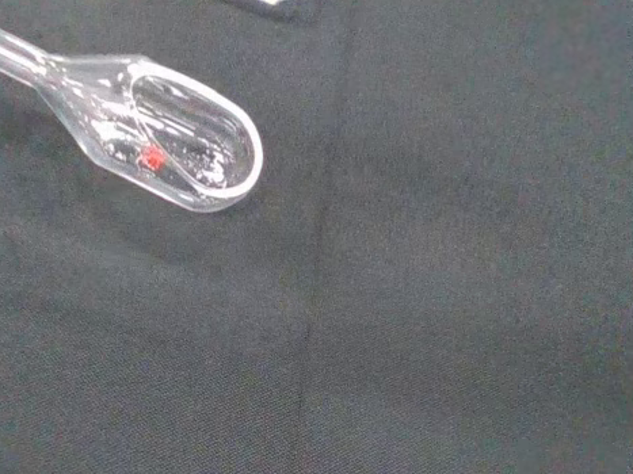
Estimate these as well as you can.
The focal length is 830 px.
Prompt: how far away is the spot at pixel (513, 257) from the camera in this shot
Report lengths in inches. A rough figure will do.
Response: It's about 11in away.

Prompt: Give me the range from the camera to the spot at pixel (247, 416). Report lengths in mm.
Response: About 228mm.

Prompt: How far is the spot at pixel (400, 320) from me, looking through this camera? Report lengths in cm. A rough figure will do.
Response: 26cm or so.

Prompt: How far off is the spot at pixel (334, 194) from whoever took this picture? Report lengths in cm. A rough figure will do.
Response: 27cm.

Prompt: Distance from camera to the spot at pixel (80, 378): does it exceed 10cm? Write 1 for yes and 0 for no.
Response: 1

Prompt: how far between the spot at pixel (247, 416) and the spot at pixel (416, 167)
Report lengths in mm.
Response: Roughly 111mm.

